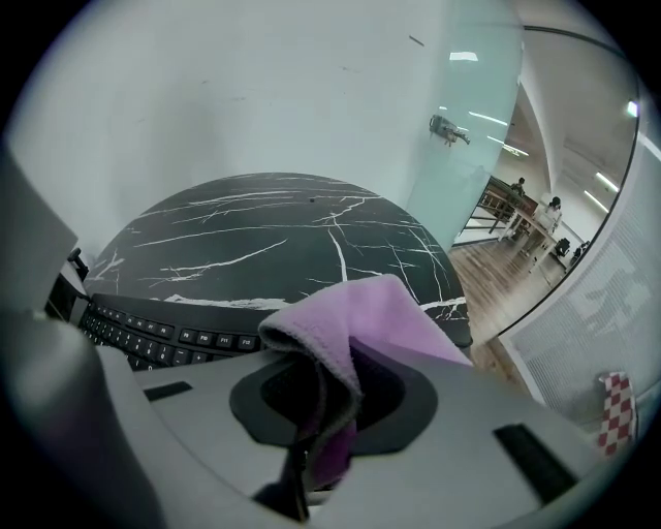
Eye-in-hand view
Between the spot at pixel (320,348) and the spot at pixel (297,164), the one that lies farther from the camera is the spot at pixel (297,164).
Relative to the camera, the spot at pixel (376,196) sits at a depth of 448 mm.
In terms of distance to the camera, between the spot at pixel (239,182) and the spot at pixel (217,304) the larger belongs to the spot at pixel (239,182).
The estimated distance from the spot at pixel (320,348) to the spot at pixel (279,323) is 26 mm.
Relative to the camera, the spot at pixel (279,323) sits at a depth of 77 mm.
